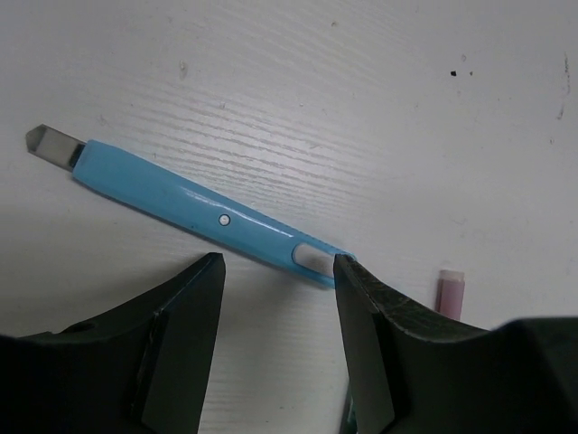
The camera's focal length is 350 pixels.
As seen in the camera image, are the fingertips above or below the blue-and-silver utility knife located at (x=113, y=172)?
The fingertips appear below the blue-and-silver utility knife located at (x=113, y=172) in the camera image.
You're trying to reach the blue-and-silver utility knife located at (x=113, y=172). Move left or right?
The blue-and-silver utility knife located at (x=113, y=172)? left.
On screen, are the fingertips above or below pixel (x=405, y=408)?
The fingertips appear above pixel (x=405, y=408) in the picture.
